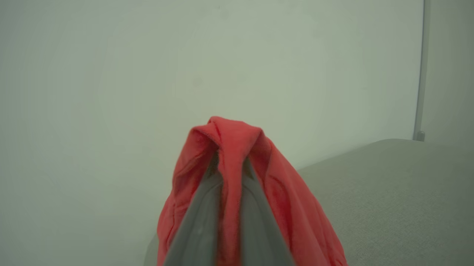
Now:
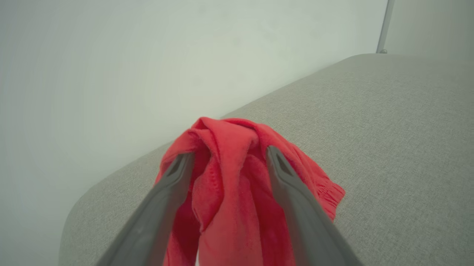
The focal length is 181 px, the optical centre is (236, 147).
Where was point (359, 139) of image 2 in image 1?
[361, 216]
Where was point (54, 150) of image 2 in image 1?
[156, 194]
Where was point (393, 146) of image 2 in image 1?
[386, 224]
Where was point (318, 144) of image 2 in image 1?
[329, 215]
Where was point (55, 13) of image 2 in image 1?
[182, 122]
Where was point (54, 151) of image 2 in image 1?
[156, 194]
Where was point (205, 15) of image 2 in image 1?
[258, 122]
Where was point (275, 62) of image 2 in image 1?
[305, 148]
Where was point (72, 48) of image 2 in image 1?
[185, 139]
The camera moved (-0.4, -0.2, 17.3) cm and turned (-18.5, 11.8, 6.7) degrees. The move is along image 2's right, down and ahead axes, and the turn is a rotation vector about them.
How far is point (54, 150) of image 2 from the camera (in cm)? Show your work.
In image 1: (156, 194)
Lens distortion: too large to triangulate
Estimated depth: about 30.6 cm
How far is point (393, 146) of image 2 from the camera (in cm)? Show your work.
In image 1: (386, 224)
Lens distortion: too large to triangulate
Estimated depth: about 26.6 cm
